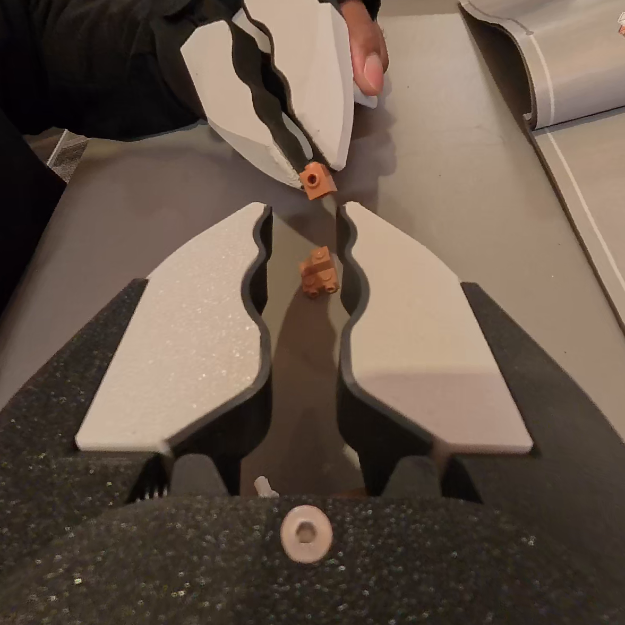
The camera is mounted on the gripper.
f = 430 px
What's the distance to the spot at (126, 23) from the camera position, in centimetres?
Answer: approximately 26.0 cm
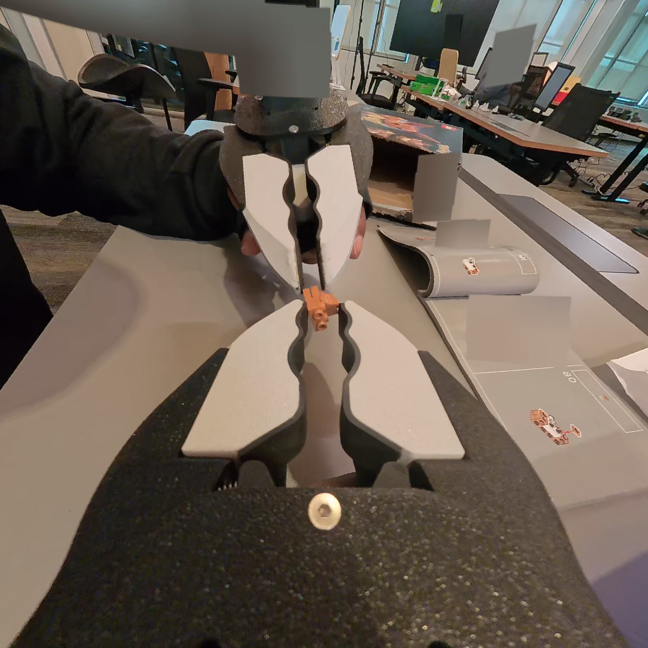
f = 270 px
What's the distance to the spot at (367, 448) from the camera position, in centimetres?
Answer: approximately 7.0 cm
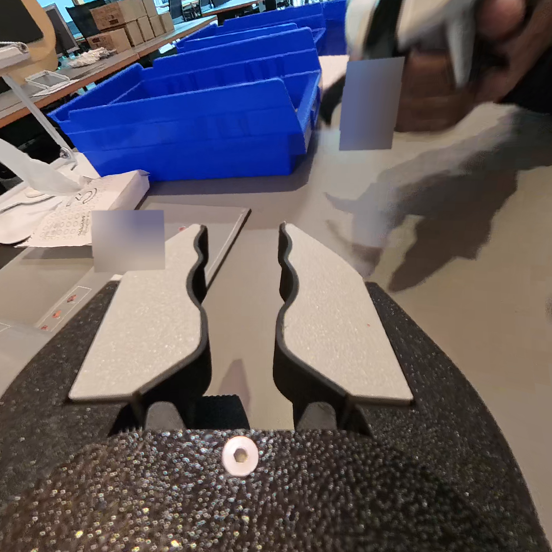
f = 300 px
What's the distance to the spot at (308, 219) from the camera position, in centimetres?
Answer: approximately 27.7 cm
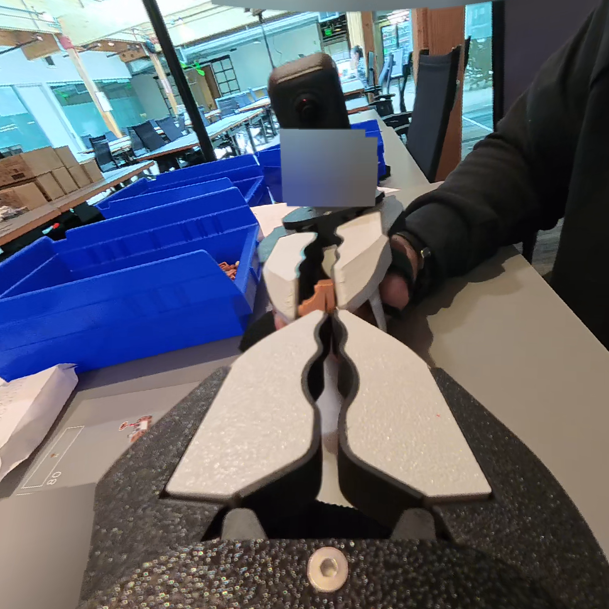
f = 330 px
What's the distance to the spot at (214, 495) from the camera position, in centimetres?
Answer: approximately 6.1 cm
